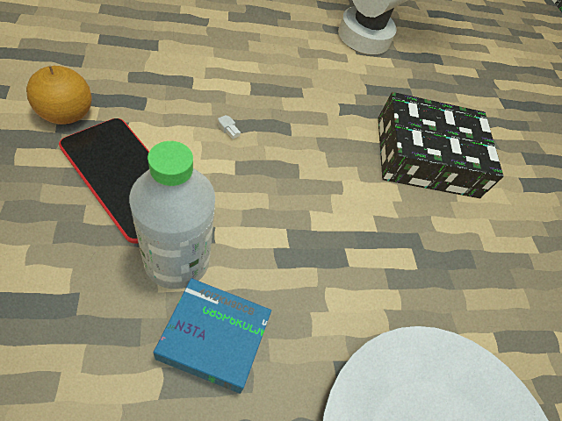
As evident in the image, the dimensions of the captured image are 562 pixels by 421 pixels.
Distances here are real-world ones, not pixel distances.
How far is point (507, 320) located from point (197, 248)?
349mm

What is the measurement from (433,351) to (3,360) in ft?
1.259

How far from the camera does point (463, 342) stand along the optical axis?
0.395m

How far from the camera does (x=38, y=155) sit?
0.442 m

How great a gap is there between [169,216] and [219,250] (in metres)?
0.136

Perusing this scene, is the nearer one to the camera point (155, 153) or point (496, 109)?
point (155, 153)

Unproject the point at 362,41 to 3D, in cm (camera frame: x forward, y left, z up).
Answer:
(64.2, -13.0, 27.1)

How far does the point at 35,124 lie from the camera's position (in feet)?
1.521

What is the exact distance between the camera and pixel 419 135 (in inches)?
19.79

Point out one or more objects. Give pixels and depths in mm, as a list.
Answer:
- bottle [173, 217]: 293 mm
- box [213, 335]: 346 mm
- plug [228, 126]: 505 mm

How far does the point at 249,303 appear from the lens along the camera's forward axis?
36.8cm

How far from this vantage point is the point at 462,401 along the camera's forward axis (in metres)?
0.380

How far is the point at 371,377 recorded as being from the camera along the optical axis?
368mm

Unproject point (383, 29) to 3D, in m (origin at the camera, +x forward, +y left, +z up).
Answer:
(0.649, -0.166, 0.294)

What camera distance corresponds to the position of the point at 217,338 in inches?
13.58

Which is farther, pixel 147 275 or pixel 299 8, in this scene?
pixel 299 8

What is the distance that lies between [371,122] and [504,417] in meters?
0.387

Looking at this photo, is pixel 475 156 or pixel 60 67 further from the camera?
pixel 475 156
